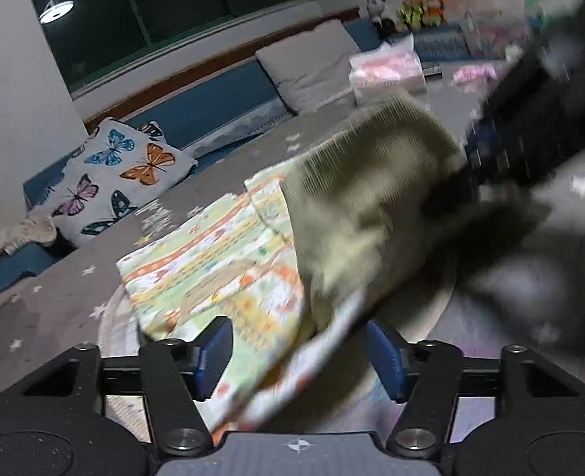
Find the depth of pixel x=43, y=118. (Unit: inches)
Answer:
around 62.4 in
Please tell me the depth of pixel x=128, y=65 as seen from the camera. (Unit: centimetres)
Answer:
around 213.7 cm
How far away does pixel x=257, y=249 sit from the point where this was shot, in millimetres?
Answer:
around 342 mm
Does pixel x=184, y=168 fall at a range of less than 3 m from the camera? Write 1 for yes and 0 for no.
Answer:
1
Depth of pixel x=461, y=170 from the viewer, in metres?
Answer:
around 0.187 m
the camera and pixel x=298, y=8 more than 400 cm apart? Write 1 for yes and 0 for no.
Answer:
0
